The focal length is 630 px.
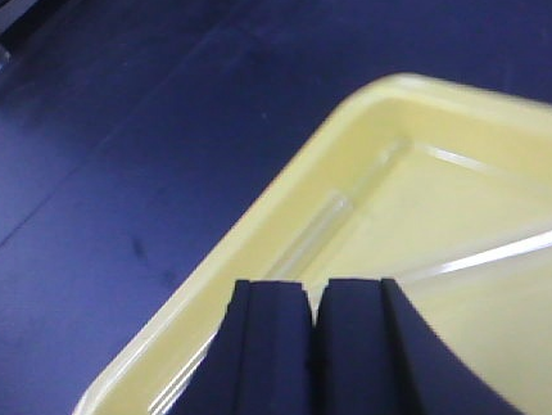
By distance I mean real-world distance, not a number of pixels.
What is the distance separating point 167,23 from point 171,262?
342 mm

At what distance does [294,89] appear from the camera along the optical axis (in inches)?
17.98

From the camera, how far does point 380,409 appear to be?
8.4 centimetres

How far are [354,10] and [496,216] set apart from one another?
0.798 feet

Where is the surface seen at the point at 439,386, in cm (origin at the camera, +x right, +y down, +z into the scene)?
(2.0, 2.2, 7.9)

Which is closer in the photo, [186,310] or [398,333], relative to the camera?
[398,333]

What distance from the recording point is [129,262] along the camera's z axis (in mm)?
428

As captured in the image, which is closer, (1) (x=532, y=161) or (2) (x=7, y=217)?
(1) (x=532, y=161)

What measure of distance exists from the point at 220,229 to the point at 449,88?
0.16m

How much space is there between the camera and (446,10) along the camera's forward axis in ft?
1.37

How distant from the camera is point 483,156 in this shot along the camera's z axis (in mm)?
318

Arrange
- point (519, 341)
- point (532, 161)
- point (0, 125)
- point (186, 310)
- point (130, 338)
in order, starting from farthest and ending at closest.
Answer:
point (0, 125) > point (130, 338) > point (186, 310) > point (532, 161) > point (519, 341)

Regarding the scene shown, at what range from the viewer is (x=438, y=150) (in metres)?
0.34

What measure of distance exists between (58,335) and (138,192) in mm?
116

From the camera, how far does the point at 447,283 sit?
290 mm

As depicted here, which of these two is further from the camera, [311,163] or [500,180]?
[311,163]

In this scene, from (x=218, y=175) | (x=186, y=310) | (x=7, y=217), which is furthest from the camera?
(x=7, y=217)

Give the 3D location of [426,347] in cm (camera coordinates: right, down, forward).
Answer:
(2.1, 1.9, 8.9)

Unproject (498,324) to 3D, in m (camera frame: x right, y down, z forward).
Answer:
(0.093, 0.048, 0.265)

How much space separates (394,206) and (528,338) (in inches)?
4.00

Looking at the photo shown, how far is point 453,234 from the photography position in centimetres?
30.5

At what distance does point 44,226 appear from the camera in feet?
1.71

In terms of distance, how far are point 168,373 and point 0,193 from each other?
1.206 feet
